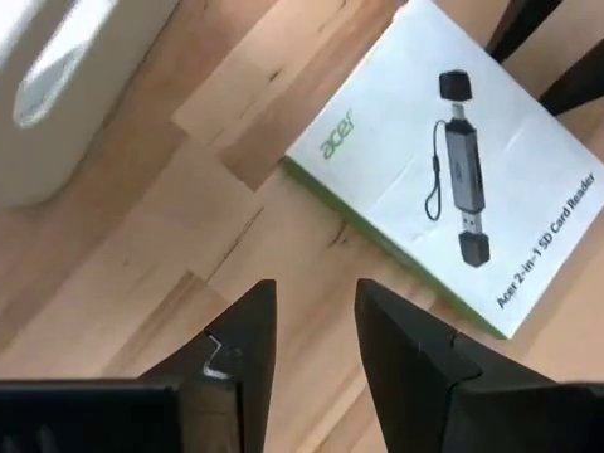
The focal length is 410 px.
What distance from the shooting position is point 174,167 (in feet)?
0.528

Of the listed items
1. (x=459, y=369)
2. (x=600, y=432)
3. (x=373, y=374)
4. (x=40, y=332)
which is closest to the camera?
(x=600, y=432)

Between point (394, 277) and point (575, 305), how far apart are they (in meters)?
0.093

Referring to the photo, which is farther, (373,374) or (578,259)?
(578,259)

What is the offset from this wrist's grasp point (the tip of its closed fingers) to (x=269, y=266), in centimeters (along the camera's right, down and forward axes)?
(-2.0, -0.4, 5.9)

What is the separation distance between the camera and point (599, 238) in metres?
0.197

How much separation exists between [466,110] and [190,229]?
0.119 metres

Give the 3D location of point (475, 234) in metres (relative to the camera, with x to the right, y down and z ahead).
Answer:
(0.069, 0.003, 0.165)

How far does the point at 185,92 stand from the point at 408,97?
8.7cm

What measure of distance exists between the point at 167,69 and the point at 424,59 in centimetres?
10.0

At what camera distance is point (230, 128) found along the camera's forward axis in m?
0.164

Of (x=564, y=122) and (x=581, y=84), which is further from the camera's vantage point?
(x=564, y=122)

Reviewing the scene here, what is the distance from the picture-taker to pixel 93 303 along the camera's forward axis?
0.512 feet

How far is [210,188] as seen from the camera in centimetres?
16.4

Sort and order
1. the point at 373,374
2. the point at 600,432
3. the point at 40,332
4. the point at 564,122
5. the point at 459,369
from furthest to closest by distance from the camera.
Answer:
the point at 564,122 → the point at 40,332 → the point at 373,374 → the point at 459,369 → the point at 600,432

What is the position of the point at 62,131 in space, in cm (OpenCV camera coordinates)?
(-7.2, -2.9, 11.9)

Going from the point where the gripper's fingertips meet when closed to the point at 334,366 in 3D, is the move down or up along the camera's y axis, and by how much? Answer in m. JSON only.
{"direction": "down", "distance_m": 0.040}

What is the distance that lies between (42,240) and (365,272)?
0.130m

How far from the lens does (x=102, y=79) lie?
0.126 meters

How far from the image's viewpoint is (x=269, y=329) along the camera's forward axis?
0.084m

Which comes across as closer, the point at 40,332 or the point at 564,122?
the point at 40,332

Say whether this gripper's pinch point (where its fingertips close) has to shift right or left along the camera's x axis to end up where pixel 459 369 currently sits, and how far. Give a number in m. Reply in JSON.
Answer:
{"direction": "right", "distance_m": 0.018}

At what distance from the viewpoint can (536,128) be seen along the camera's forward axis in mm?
169

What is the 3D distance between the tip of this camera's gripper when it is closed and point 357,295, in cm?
1.0

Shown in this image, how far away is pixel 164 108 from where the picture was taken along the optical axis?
6.21 inches

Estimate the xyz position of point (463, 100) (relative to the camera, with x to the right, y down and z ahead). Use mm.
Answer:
(63, -50, 163)

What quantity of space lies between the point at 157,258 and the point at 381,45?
12.0 cm
